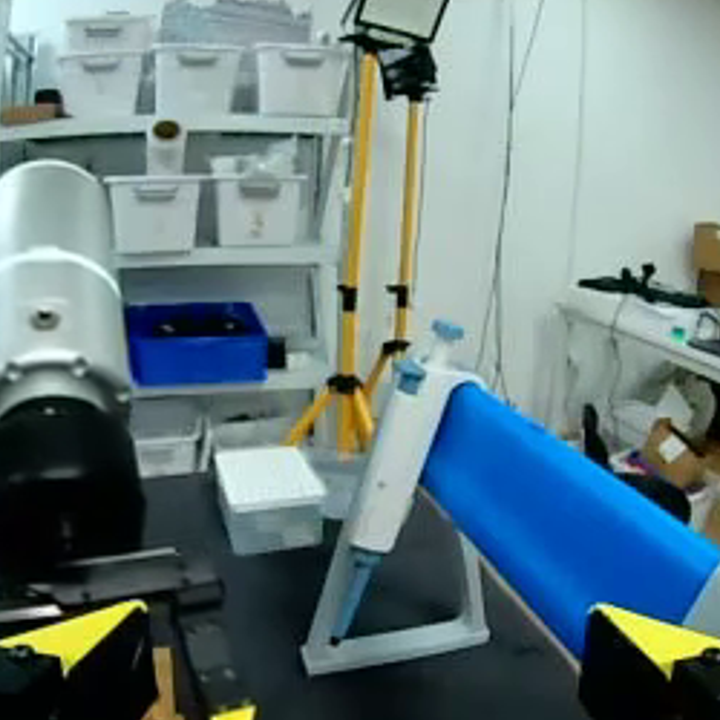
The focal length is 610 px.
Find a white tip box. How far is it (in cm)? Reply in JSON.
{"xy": [275, 488], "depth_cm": 64.5}
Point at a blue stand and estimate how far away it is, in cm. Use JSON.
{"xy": [551, 522], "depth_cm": 25.0}
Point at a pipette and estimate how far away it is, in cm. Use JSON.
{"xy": [393, 447], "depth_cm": 35.0}
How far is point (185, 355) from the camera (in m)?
1.795
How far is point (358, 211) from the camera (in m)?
1.769
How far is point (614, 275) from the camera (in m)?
2.893
